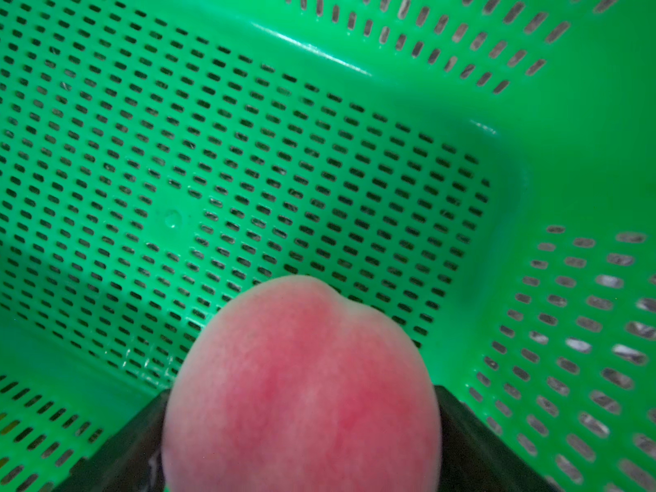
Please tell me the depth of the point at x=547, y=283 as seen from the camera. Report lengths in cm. Roughly 11.6cm from the viewpoint.
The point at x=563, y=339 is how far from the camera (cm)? The depth is 10.4cm.
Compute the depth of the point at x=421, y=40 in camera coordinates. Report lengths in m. The camera is 0.109m from the point at x=421, y=40.
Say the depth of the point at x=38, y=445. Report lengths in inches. It's 4.4in away.
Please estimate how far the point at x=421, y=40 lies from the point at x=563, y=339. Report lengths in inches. Roughly 4.5in.
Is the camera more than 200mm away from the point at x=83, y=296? nope
